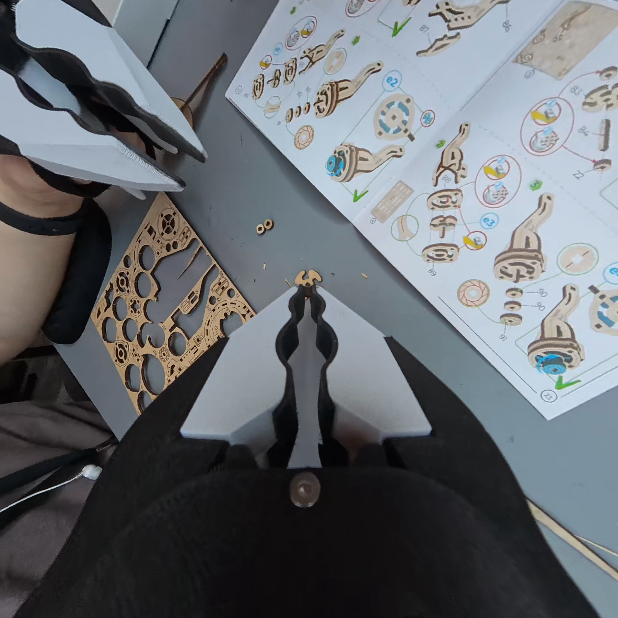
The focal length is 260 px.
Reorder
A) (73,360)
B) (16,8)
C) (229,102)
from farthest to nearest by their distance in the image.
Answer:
(73,360) → (229,102) → (16,8)

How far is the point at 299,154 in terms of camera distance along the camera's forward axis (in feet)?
0.550

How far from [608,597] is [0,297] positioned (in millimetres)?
506

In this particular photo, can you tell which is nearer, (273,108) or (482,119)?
(482,119)

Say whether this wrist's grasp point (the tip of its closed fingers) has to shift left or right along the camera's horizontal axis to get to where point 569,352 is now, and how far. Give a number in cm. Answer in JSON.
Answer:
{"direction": "right", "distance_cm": 12.9}

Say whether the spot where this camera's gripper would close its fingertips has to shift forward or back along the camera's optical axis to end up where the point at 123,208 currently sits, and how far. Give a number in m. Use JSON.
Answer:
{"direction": "forward", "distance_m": 0.120}

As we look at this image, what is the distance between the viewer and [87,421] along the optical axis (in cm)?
33.2

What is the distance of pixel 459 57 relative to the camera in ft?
0.427

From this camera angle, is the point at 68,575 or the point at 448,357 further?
the point at 448,357

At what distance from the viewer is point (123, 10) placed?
0.207m

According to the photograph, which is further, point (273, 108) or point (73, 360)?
point (73, 360)

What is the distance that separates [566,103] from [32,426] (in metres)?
0.513

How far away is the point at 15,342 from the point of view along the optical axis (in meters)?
0.315

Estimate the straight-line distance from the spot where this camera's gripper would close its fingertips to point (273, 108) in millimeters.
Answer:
133

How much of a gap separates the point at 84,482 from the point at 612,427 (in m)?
0.426

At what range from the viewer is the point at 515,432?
0.139 m

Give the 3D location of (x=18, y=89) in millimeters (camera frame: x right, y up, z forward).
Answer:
(-121, 92, 108)

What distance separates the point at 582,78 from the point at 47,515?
0.483 meters

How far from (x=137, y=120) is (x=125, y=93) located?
0.041 metres

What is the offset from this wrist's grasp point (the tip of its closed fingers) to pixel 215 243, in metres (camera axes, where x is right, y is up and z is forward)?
(-0.078, 0.042, 0.068)

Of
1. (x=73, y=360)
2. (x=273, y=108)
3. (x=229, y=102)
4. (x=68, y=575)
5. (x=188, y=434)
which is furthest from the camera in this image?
(x=73, y=360)

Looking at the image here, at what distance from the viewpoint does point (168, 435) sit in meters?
0.064

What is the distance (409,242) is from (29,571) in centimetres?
38.4

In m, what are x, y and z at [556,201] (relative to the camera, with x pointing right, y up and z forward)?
(0.117, 0.051, 0.123)

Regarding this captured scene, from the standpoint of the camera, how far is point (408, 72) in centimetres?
13.7

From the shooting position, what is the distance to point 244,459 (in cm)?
5.8

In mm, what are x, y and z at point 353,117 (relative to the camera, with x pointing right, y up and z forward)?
(26, 111, 150)
